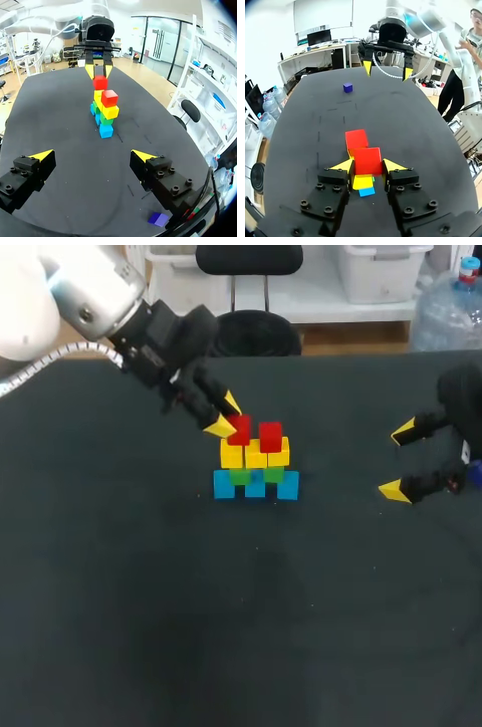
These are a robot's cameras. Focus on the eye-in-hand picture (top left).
- how much deeper in the frame is the surface at (129, 105) than the surface at (127, 201)
(in mm) Tell me briefly.
- The surface at (129, 105) sits 248mm further back.
- how far the surface at (133, 39) from the surface at (22, 172)
(in mm) Tell me briefly.
- That's roughly 5582mm.
- How far off is the surface at (48, 66) from whoever took this picture? (in mm) Tell me briefly.
- About 2359mm.
- Do you think the surface at (133, 39) or the surface at (64, 179) is closer to the camera? Tell me briefly.
- That would be the surface at (64, 179).
- How far does the camera sit from the surface at (164, 161)? (in mm) Tell me briefly.
- About 74mm from the camera.
- Give me the depth of the surface at (22, 172). (in mm) Tell me briefly.
- Close to 41mm.
